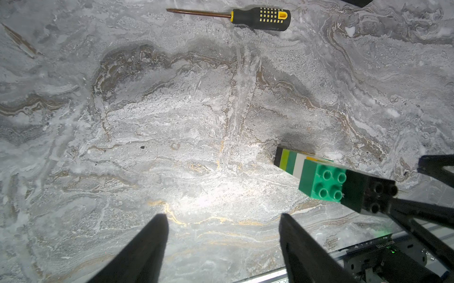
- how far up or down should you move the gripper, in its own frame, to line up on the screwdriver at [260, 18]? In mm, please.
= up: 126
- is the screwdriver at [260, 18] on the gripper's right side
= yes
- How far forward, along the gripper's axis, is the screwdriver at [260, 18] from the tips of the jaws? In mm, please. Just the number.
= 226
